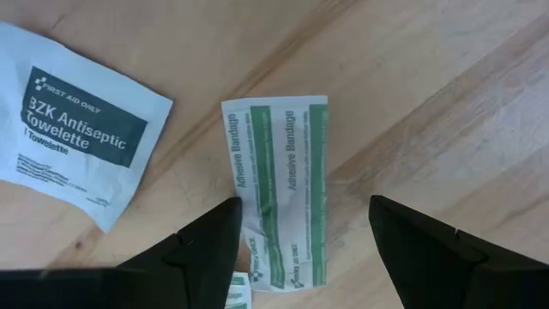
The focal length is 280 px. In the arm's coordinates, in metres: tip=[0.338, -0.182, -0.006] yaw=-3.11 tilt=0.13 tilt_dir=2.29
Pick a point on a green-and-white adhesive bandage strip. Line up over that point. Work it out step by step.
Green-and-white adhesive bandage strip: pixel (283, 179)
Where the gripper would land: (302, 206)
Error right in the picture ≈ -0.009 m
Error up in the picture ≈ 0.014 m
Picture right, in the arm's axes = (cos(yaw), sin(yaw)) = (cos(-3.11), sin(-3.11)) = (-1.000, -0.032)
Picture up, in the arm's axes = (-sin(yaw), cos(yaw)) = (0.032, -1.000)
Move = error right × picture right + error up × picture up = -0.009 × (-1.000, -0.032) + 0.014 × (0.032, -1.000) = (0.009, -0.014) m
New position = tip + move = (0.338, -0.182) + (0.009, -0.014) = (0.347, -0.196) m
Length of the move = √(0.009² + (-0.014)²) = 0.017 m
Already lined up (within 0.02 m)? 0.017 < 0.02, so yes
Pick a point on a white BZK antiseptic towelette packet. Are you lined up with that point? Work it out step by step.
White BZK antiseptic towelette packet: pixel (74, 129)
Where the gripper would land: (302, 206)
Error right in the picture ≈ -0.076 m
Error up in the picture ≈ 0.035 m
Picture right, in the arm's axes = (cos(yaw), sin(yaw)) = (cos(-3.11), sin(-3.11)) = (-1.000, -0.032)
Picture up, in the arm's axes = (-sin(yaw), cos(yaw)) = (0.032, -1.000)
Move = error right × picture right + error up × picture up = -0.076 × (-1.000, -0.032) + 0.035 × (0.032, -1.000) = (0.077, -0.033) m
New position = tip + move = (0.338, -0.182) + (0.077, -0.033) = (0.415, -0.215) m
Length of the move = √(0.077² + (-0.033)²) = 0.084 m
Lined up (within 0.02 m)? 0.084 ≥ 0.02, so no
